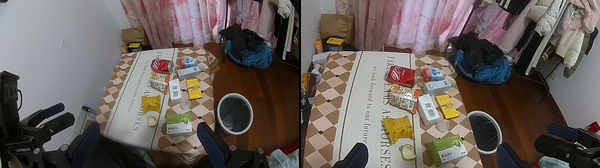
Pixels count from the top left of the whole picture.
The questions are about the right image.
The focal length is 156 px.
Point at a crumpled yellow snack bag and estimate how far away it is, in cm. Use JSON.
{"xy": [399, 129], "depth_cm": 42.2}
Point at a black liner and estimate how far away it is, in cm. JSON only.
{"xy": [484, 131], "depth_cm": 86.0}
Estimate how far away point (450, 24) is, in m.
1.312
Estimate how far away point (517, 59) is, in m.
1.320
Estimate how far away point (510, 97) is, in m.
1.430
